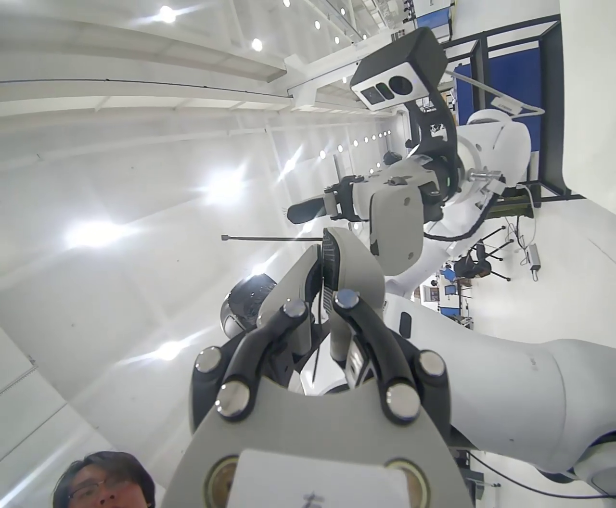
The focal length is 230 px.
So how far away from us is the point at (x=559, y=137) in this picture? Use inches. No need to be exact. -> 43
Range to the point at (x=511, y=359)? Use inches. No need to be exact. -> 16
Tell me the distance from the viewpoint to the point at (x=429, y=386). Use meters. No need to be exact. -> 0.07
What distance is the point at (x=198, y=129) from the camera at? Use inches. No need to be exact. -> 146
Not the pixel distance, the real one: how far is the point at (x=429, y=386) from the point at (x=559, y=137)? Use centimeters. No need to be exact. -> 164
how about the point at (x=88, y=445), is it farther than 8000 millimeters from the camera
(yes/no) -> no
